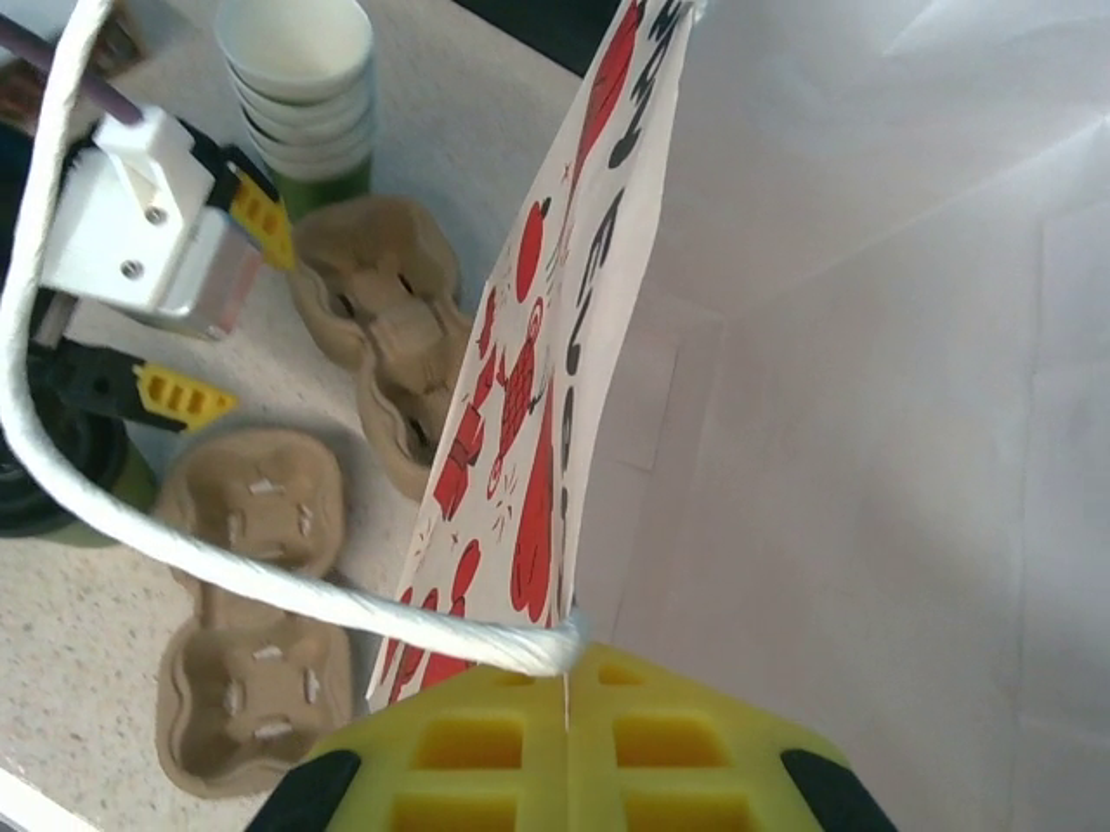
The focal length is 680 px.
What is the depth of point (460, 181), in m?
0.60
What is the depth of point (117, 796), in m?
0.39
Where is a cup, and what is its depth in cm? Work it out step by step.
Pixel: (295, 51)
Edges: (224, 52), (372, 52)
Size in pixels = 372 - 224 = 148 px
True size: about 8.2 cm
Depth = focal length * true size / size in pixels = 680 * 8.2 / 148 = 37.7 cm
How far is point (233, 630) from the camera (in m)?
0.40
